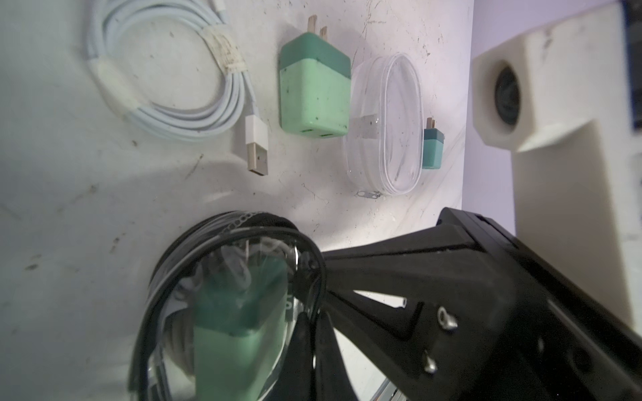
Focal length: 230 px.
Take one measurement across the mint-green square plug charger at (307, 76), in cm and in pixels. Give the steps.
Real size ≈ 4.4 cm
Opposite edges: (279, 77), (350, 75)
Size in pixels = √((350 - 279)² + (77 - 75)²) = 71 px
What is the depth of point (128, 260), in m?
0.088
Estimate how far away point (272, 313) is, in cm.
8.7
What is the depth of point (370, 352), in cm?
10.1
